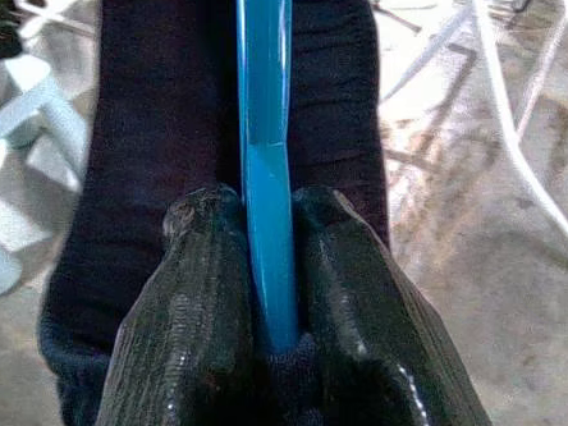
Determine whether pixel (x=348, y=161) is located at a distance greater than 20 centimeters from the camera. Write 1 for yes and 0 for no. 0
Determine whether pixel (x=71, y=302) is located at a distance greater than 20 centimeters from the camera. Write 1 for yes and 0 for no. 0
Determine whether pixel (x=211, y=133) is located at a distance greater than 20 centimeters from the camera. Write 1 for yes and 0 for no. 0
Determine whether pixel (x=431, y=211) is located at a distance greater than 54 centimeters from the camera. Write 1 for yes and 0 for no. 1
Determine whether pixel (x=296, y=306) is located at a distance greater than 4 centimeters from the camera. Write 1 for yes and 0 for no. 1
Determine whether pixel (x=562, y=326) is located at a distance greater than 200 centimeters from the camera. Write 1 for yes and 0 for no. 0
